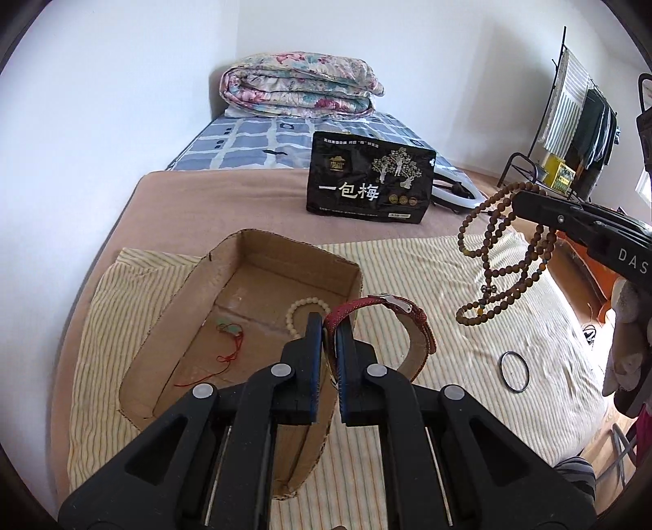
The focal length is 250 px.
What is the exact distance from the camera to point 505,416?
0.712 ft

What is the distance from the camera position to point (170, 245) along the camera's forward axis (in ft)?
1.146

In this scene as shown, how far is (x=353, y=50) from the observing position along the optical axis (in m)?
1.149

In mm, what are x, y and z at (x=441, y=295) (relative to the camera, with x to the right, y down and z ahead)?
(175, 59, 355)

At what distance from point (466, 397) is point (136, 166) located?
0.655m

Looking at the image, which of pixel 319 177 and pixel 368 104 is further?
pixel 368 104

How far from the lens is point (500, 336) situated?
0.311m

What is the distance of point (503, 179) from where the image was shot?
1681mm

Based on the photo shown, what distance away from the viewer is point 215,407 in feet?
0.198

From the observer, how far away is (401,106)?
145.7 cm

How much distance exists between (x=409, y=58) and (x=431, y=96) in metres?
0.334

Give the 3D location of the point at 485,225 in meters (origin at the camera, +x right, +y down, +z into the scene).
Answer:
(0.400, -0.081, 0.544)

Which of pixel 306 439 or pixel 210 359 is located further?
pixel 210 359

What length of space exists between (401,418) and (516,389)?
34.7cm

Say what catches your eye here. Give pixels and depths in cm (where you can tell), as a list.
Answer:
- red cord (228,330)
- red strap bracelet (408,322)
- clothes rack (578,118)
- black snack bag (368,179): 43.7 cm
- thin black ring (515,372)
- open cardboard box (281,261): 32.4 cm

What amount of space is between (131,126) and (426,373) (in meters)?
0.700

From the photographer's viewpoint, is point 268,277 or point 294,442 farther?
point 268,277

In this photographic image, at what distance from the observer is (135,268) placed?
29.8 centimetres
